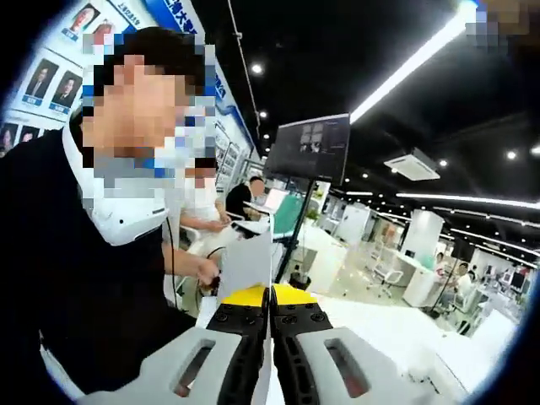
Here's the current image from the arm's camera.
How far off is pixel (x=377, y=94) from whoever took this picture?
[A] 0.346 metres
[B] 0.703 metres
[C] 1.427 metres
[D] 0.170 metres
C
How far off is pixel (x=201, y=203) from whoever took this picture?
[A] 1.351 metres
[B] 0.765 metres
A
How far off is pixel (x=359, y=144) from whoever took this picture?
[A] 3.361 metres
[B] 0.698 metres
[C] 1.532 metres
A
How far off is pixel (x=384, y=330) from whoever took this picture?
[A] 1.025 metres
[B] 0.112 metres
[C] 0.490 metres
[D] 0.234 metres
C
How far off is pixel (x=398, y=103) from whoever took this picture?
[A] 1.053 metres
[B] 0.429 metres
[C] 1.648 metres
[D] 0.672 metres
C
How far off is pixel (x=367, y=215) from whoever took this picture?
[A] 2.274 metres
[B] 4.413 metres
A
